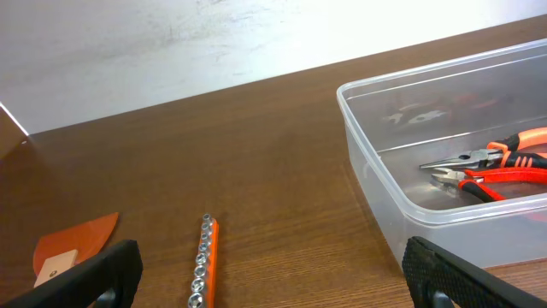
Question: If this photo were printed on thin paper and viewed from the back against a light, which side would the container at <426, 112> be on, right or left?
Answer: left

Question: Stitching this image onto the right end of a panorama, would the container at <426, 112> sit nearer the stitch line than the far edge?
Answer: no

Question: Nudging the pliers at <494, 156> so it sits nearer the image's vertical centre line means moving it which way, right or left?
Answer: left

